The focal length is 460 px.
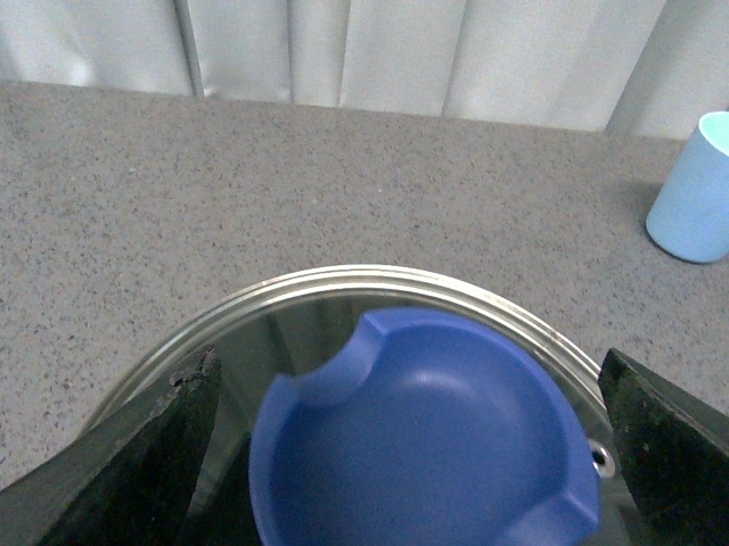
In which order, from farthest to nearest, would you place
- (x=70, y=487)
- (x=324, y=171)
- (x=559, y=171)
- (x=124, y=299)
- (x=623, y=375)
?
(x=559, y=171), (x=324, y=171), (x=124, y=299), (x=623, y=375), (x=70, y=487)

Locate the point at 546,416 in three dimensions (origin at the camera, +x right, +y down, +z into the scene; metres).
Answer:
(0.033, 0.025, 0.082)

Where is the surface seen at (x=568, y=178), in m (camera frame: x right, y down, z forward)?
(0.173, -0.086, 0.381)

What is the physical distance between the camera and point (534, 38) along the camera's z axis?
0.373 metres

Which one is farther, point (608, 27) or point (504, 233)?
point (608, 27)

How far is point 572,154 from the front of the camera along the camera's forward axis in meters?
0.406

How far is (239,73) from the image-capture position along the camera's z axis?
15.50 inches

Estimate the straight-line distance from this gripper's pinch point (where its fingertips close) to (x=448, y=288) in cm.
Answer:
5.9

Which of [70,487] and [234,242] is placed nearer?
[70,487]

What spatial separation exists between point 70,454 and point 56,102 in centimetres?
42.2

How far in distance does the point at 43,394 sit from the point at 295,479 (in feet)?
0.646

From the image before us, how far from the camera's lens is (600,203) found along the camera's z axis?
0.363 m

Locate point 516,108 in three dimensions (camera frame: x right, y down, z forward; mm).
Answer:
(142, -160, 422)

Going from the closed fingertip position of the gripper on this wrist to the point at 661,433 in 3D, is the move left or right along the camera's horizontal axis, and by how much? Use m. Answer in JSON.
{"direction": "right", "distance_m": 0.043}

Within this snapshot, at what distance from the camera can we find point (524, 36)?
374 millimetres

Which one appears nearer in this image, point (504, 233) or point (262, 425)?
point (262, 425)

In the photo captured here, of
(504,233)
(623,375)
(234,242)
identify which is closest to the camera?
(623,375)

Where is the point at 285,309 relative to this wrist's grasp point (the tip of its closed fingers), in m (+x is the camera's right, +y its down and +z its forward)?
(-0.037, -0.008, 0.055)

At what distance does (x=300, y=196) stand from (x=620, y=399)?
0.888 ft

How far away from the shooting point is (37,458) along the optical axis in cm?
19.5

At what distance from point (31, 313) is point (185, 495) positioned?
0.216 meters

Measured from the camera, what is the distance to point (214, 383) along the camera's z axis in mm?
97

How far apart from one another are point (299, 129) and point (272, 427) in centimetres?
35.1

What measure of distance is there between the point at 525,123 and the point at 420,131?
0.109 metres

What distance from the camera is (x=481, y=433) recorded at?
86 mm

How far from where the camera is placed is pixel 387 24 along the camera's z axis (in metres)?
0.358

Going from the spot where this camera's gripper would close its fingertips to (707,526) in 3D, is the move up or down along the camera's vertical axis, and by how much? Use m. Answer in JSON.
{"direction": "down", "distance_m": 0.021}
